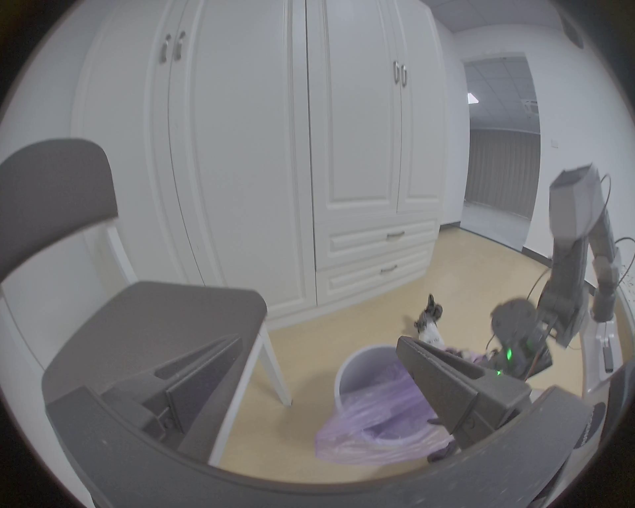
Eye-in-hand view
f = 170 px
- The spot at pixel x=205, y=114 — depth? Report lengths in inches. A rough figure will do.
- 13 in
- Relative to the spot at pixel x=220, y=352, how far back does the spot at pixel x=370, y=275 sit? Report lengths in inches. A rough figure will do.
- 28 in
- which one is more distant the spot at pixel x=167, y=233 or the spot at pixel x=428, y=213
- The spot at pixel x=428, y=213
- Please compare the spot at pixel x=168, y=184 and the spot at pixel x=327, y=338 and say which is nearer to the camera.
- The spot at pixel x=168, y=184
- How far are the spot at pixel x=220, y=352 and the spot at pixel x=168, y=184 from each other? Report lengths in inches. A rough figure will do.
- 20 in
